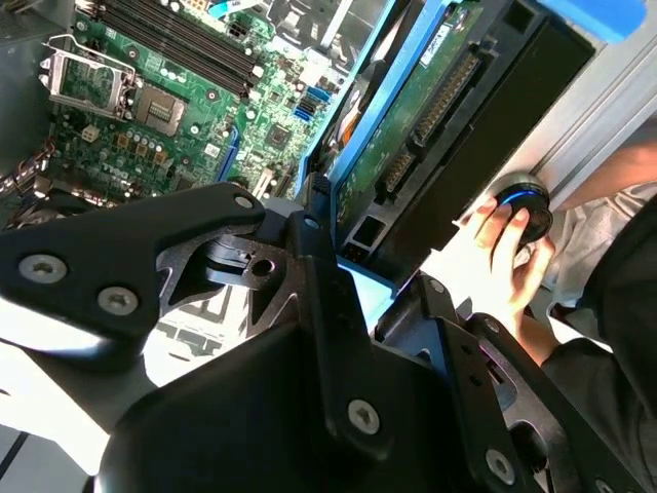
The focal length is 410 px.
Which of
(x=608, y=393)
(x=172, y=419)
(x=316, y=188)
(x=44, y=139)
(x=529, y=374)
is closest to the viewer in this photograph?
(x=172, y=419)

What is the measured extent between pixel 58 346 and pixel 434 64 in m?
0.10

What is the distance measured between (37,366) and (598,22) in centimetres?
12.4

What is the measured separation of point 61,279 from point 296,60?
0.34 meters

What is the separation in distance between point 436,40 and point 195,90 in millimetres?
317

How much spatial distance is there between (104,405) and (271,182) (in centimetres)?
36.5

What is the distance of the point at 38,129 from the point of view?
38.1 centimetres

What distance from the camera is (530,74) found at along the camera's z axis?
96 mm

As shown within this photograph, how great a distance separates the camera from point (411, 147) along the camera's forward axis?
0.361 ft

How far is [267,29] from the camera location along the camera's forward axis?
34.7 centimetres

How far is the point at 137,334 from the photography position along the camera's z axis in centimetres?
6.5

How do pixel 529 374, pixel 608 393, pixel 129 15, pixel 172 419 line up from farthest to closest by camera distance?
pixel 608 393 → pixel 129 15 → pixel 529 374 → pixel 172 419

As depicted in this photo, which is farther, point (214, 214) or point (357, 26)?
point (357, 26)

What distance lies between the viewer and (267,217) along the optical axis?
120 mm

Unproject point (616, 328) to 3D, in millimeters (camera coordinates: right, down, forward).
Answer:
(433, 125, 602)

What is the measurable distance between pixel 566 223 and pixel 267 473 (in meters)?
0.77

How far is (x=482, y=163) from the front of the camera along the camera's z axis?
10.9cm

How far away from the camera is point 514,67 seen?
9.6cm

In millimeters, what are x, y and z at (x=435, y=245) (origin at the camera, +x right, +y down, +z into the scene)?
(33, 0, 124)

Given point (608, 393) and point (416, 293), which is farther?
point (608, 393)

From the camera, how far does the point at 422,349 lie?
104 millimetres

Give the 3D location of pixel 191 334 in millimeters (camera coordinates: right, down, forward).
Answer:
(-122, 81, 365)
